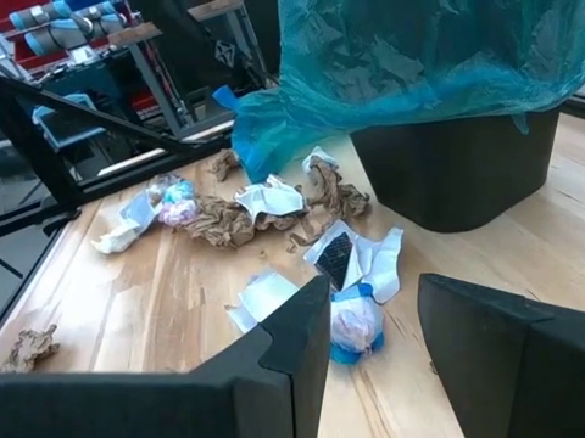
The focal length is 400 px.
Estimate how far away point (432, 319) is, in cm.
9.5
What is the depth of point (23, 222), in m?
0.71
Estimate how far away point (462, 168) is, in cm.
31.3
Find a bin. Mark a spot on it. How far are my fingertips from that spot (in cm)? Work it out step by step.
Where the fingertips would meet: pixel (375, 288), depth ≈ 10.9 cm
Bin: pixel (452, 169), depth ≈ 31.5 cm
Forward = object depth - fingertip depth = 31.5 - 10.9 = 20.6 cm
Right of the fingertips ≈ 8.2 cm
Down from the fingertips ≈ -6.0 cm
Total distance = √(forward² + right² + down²) = √(20.6² + 8.2² + (-6.0)²) = 23.0 cm
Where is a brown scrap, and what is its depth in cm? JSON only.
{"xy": [35, 347], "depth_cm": 39.8}
